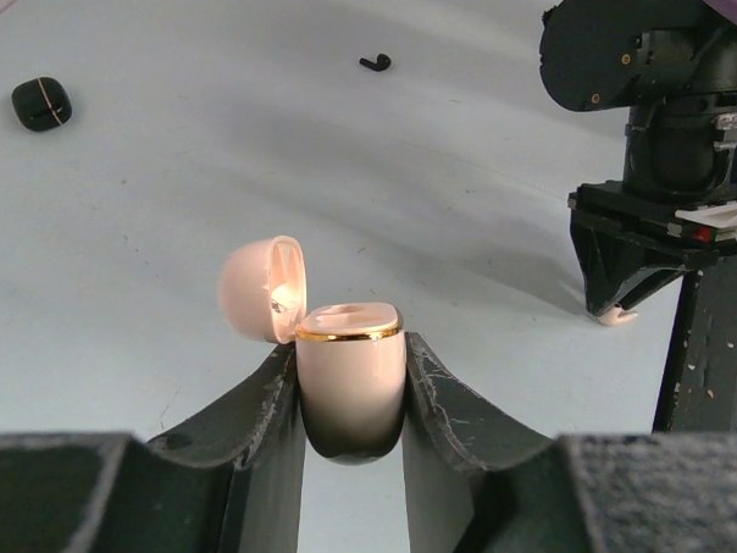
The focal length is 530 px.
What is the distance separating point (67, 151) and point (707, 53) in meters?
0.478

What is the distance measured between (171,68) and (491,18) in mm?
335

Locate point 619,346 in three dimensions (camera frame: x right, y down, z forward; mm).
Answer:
(187, 52, 391)

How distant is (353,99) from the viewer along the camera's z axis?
49.8 cm

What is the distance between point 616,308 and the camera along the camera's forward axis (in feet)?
1.302

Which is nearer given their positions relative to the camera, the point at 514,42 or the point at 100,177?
the point at 100,177

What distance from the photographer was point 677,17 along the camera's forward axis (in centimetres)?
23.5

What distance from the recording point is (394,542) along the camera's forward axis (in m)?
0.325

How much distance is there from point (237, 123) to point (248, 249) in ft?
1.335

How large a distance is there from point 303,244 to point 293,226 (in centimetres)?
1.9

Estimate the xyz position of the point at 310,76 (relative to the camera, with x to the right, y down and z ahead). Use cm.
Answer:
(-5.7, -19.5, 51.0)

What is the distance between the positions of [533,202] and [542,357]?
139mm

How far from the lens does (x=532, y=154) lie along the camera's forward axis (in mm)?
474

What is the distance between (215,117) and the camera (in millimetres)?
482

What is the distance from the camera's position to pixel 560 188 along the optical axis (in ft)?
1.499

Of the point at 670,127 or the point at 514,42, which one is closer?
the point at 670,127

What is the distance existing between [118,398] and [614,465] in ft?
1.263

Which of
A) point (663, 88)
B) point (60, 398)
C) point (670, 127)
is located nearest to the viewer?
point (663, 88)

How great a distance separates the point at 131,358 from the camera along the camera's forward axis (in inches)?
14.70

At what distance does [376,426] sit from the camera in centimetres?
10.3

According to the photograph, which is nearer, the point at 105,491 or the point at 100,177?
the point at 105,491

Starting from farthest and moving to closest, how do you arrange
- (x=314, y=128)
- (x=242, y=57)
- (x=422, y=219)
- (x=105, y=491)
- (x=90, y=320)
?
(x=242, y=57), (x=314, y=128), (x=422, y=219), (x=90, y=320), (x=105, y=491)

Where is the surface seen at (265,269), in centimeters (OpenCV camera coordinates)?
(-2.0, -0.1, 10.4)
